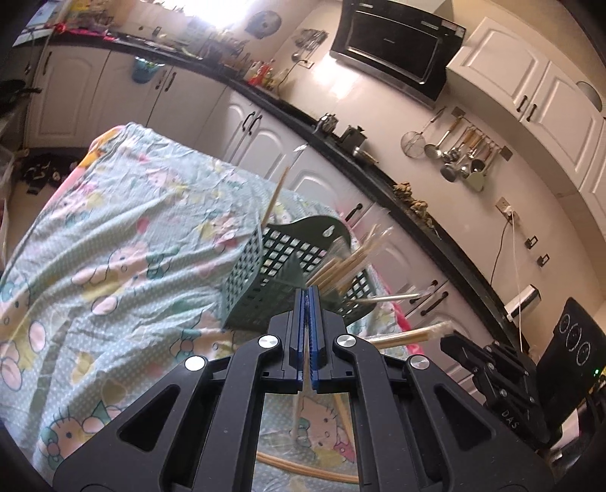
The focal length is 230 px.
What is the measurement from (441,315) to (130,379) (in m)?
0.877

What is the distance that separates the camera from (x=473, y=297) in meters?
0.617

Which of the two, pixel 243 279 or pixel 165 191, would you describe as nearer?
pixel 243 279

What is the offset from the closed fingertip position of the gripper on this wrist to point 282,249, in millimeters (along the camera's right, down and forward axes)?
(-25, -24, 164)

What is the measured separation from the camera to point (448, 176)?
3.603ft

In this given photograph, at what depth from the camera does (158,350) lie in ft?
0.607

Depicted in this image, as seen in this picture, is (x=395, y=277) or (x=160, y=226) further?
(x=395, y=277)

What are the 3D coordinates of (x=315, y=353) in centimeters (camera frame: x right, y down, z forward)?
(0.5, 4.0, 7.7)

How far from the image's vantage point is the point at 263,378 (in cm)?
6.6

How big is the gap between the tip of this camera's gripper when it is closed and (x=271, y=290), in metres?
0.110

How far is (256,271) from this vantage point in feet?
0.712

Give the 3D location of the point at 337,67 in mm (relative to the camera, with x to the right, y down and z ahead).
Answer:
(262, -1301, 1382)

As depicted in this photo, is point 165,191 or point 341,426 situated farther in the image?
point 165,191

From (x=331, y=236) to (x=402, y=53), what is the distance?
141.0cm

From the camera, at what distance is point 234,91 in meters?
1.191

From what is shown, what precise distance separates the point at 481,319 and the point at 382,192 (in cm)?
58.8

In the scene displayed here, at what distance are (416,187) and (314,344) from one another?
1.350 meters

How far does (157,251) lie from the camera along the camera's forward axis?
0.901 feet

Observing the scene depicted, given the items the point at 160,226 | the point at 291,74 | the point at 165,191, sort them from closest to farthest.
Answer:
the point at 160,226, the point at 165,191, the point at 291,74

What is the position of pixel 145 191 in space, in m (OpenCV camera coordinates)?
(-0.275, -0.087, 0.335)

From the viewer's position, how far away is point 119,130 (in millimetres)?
381

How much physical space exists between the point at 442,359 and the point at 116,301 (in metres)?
0.982

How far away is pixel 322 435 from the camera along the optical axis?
214mm

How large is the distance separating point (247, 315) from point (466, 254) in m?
1.280

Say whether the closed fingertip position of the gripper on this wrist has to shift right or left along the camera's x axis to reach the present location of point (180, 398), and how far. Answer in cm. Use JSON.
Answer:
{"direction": "left", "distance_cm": 3.4}

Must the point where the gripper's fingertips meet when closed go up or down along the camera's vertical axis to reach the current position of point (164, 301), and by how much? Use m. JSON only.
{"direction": "down", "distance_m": 0.036}

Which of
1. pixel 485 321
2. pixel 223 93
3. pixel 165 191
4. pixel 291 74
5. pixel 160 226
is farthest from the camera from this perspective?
pixel 291 74
